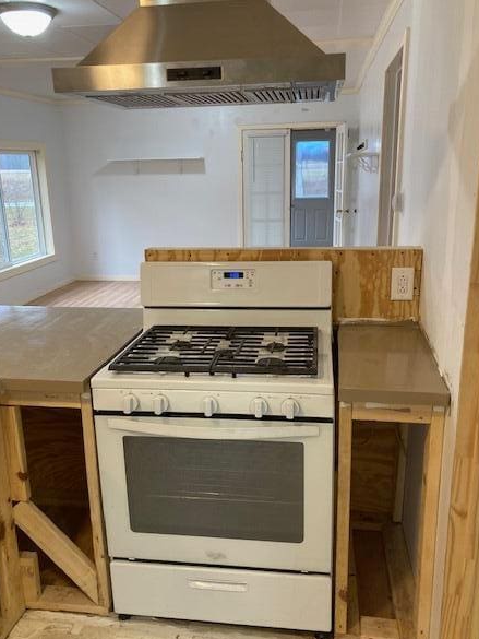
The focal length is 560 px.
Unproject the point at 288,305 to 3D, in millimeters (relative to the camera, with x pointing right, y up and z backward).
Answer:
(181, 52, -2068)

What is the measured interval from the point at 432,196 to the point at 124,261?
655 centimetres

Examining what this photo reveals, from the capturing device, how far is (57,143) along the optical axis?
7.63 meters

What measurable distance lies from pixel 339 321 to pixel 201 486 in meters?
0.86

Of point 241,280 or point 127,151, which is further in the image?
point 127,151

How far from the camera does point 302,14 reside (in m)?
3.58

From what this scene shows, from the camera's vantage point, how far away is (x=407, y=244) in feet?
8.30

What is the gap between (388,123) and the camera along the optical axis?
3.83 metres

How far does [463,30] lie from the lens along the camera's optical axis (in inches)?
57.1

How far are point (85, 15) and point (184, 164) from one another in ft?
13.3

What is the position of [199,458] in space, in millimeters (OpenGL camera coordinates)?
(-122, -420, -1688)

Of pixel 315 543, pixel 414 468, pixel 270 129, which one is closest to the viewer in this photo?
pixel 315 543

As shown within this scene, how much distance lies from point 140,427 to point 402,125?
82.1 inches

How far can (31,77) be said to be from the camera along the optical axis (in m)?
5.58

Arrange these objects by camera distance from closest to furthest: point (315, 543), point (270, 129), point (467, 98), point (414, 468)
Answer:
point (467, 98)
point (315, 543)
point (414, 468)
point (270, 129)

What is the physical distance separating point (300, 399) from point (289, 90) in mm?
1045

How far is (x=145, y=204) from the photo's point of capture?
775 centimetres

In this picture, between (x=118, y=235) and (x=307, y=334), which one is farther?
(x=118, y=235)

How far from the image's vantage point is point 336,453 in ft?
5.79

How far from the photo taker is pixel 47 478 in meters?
2.44

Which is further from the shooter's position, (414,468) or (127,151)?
(127,151)

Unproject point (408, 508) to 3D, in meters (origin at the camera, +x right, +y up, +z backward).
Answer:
(0.64, -0.72, -2.11)

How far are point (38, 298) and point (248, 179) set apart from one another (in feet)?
10.3
